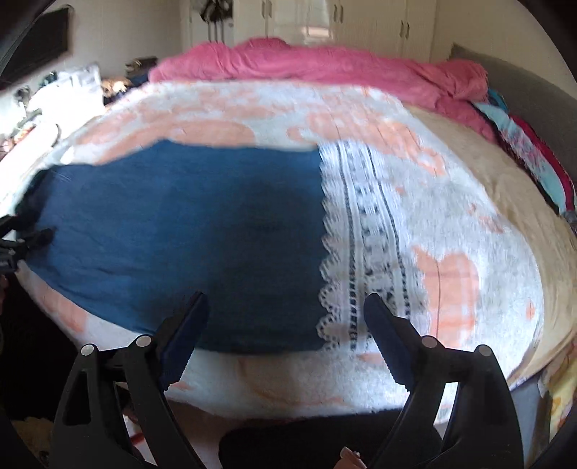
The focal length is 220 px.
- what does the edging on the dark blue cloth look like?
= It has a white, scalloped, lace-like trim.
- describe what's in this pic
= A dark blue piece of fabric with white lace-like trim is spread out on a bed with a peach and white patterned cover, with black gripper fingers in the foreground.
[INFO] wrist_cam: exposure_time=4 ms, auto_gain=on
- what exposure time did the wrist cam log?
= The log gives an exposure time of 4 ms.
- Which is farther out, the spot at (139, 295) or the patterned blanket located at (451, 217)?
= patterned blanket located at (451, 217)
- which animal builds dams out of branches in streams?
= The beaver
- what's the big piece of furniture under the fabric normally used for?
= Sleeping or resting
